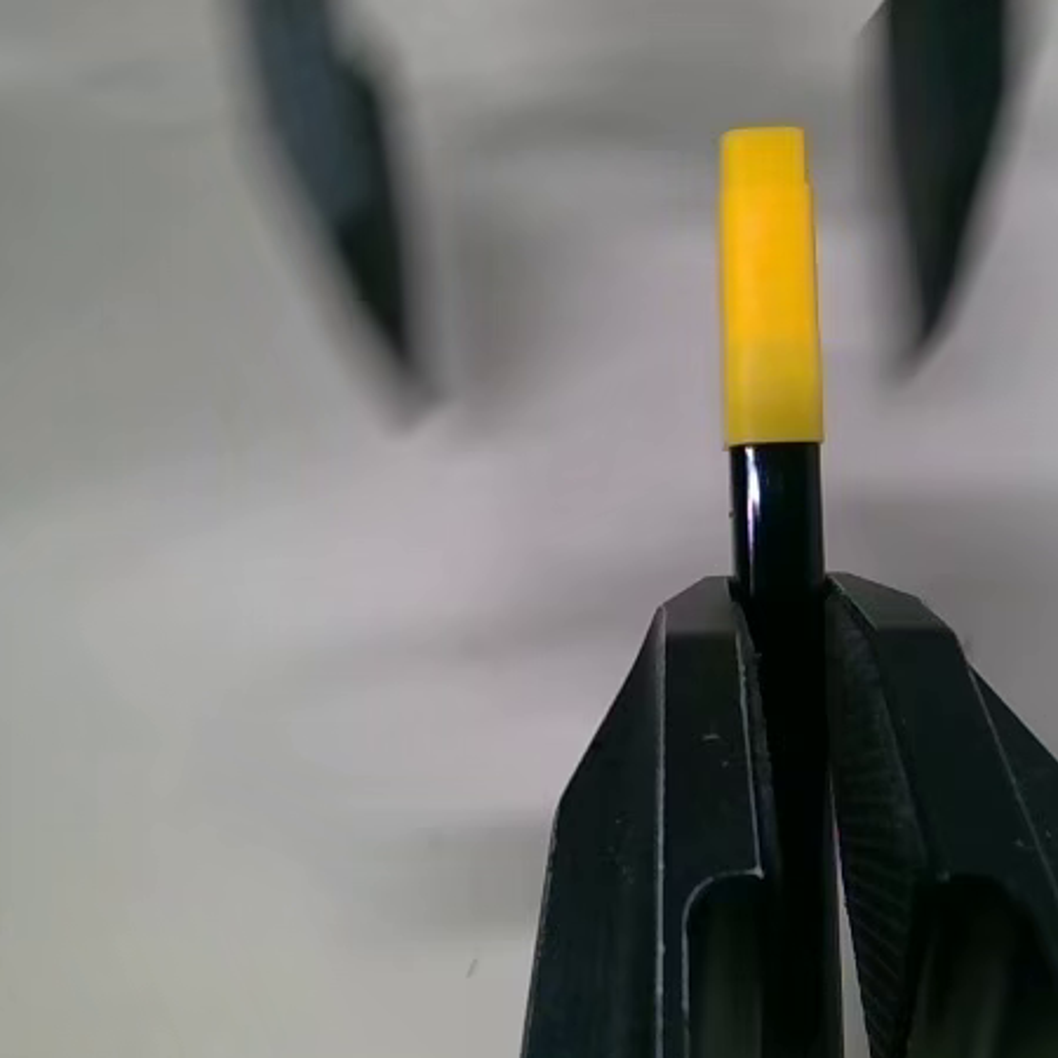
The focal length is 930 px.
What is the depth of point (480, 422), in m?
0.15
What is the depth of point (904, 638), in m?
0.07
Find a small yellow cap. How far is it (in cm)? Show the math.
Location: (772, 323)
Opposite edges: (767, 127), (774, 440)
Span in pixels = sqrt((774 - 767)**2 + (440 - 127)**2) = 313 px
Real span ~ 3.4 cm
Depth = focal length * real span / span in pixels = 930 * 3.4 / 313 = 10.1 cm
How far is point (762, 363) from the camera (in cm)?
9.4
